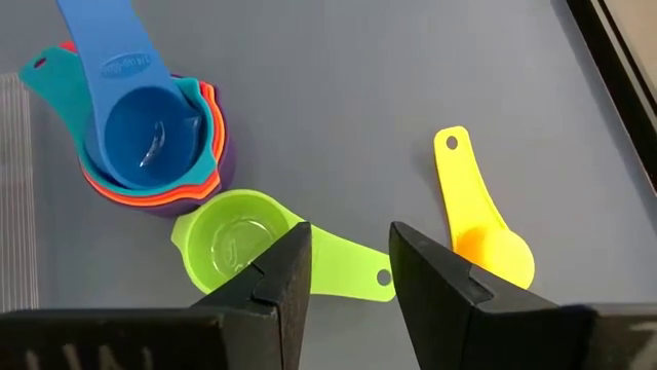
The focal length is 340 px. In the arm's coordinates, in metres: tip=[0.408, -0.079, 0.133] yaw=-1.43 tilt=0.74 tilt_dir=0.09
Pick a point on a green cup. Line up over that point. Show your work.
Green cup: at (222, 235)
Going straight down, the gripper lands at: (336, 275)
Gap right in the image ≈ -0.073 m
Gap up in the image ≈ 0.027 m
Image right, in the arm's axes = (cos(yaw), sin(yaw)) = (cos(-1.43), sin(-1.43)) = (0.140, -0.990)
Image up, in the arm's axes = (-sin(yaw), cos(yaw)) = (0.990, 0.140)
Move = gap right · image right + gap up · image up = -0.073 · (0.140, -0.990) + 0.027 · (0.990, 0.140) = (0.017, 0.076) m
New position = tip + move = (0.408, -0.079) + (0.017, 0.076) = (0.425, -0.003) m
Distance to move = √(0.017² + 0.076²) = 0.078 m
Lined up already (within 0.02 m)? 0.078 ≥ 0.02, so no
